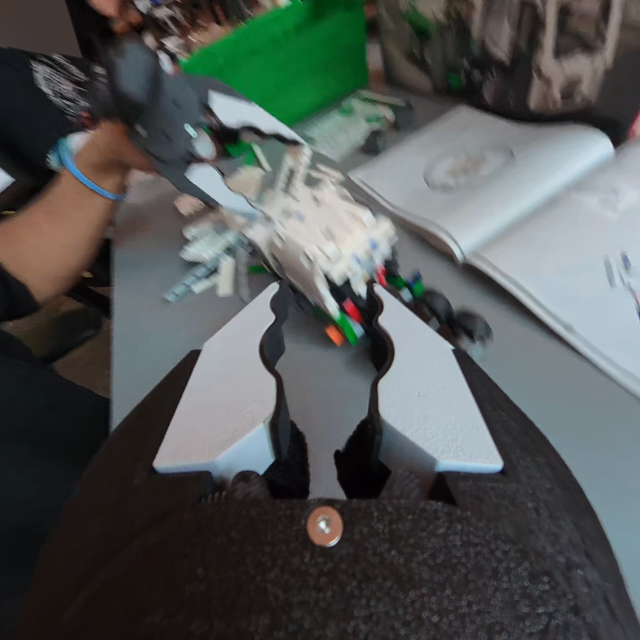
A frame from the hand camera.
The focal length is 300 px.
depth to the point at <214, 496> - 65 millimetres
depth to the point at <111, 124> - 311 millimetres
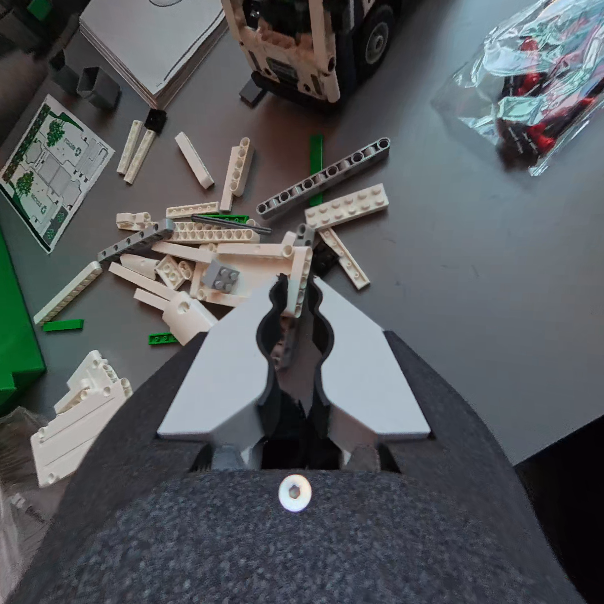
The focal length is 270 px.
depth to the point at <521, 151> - 137 millimetres
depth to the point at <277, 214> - 181 millimetres
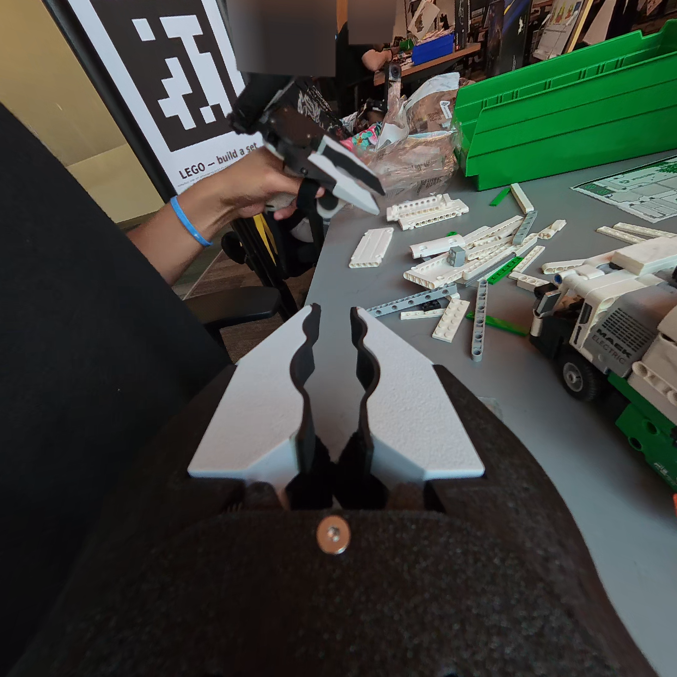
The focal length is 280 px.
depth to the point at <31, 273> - 196 millimetres
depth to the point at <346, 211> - 510 millimetres
